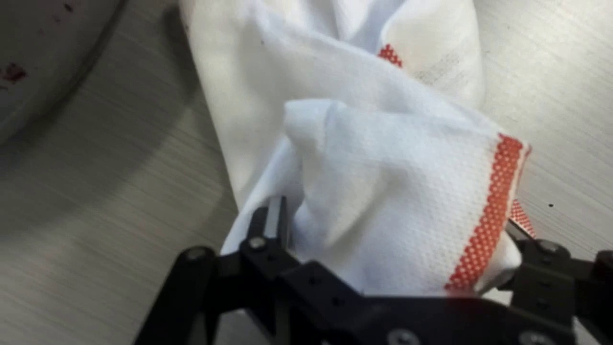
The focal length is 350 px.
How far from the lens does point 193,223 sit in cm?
18.2

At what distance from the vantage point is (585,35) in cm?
16.7

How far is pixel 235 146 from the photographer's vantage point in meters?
0.166

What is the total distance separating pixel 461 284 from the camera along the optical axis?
4.15 inches

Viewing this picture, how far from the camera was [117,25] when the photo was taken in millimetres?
164

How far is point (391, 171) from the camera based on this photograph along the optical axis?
0.108 meters

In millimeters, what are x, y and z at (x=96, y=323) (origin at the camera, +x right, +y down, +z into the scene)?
(-115, 82, 192)

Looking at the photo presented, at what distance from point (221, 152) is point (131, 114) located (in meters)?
0.047

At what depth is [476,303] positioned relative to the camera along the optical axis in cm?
9.5

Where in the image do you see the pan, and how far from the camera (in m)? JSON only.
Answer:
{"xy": [43, 58], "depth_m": 0.163}

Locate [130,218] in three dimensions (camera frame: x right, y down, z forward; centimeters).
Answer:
(-9.1, 2.3, 18.2)

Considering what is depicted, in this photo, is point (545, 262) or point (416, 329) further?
point (545, 262)

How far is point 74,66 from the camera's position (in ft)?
0.538

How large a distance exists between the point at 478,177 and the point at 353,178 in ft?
0.121

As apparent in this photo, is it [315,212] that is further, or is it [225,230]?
[225,230]

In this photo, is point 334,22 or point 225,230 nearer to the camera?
point 334,22

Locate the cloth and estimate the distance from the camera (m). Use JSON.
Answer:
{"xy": [373, 158], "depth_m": 0.110}

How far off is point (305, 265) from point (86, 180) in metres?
0.138

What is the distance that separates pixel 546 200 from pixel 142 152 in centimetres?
20.6
